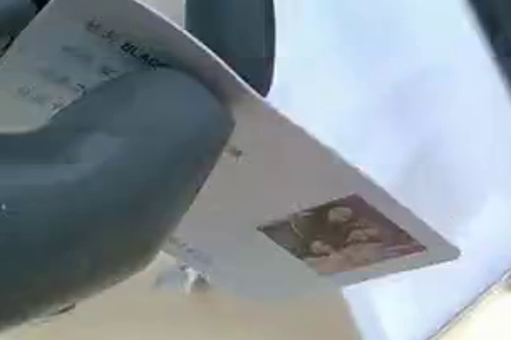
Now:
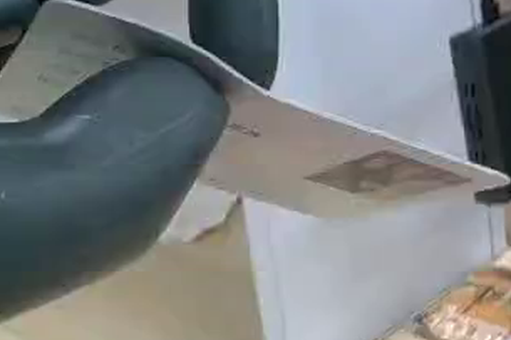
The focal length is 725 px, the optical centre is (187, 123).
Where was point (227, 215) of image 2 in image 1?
hidden
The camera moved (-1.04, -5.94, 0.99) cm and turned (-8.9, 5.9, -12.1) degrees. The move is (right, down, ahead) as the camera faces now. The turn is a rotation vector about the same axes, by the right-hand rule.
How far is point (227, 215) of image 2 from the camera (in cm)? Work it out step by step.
Same point in image 1: hidden, so can't triangulate
Estimated depth ≈ 61.7 cm
